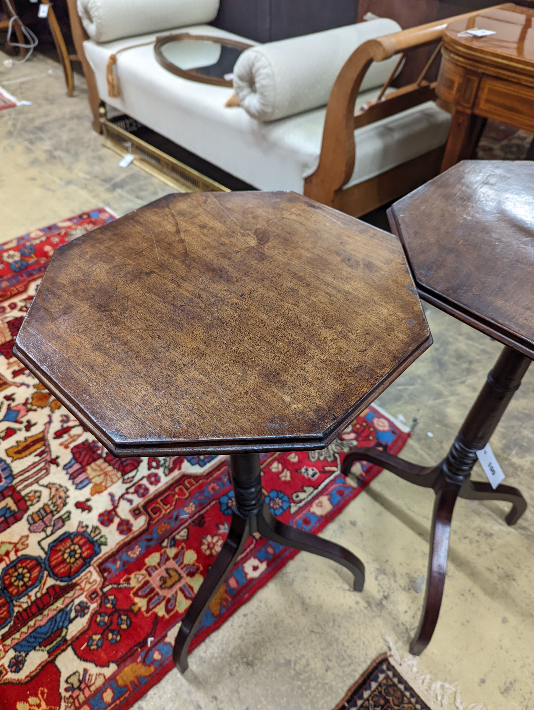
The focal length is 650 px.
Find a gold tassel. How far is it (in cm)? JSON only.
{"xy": [113, 78], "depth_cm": 241.6}
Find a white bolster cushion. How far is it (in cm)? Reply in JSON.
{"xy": [304, 69], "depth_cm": 180.7}
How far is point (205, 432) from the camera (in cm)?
91.6
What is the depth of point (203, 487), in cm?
150.9
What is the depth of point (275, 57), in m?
1.743
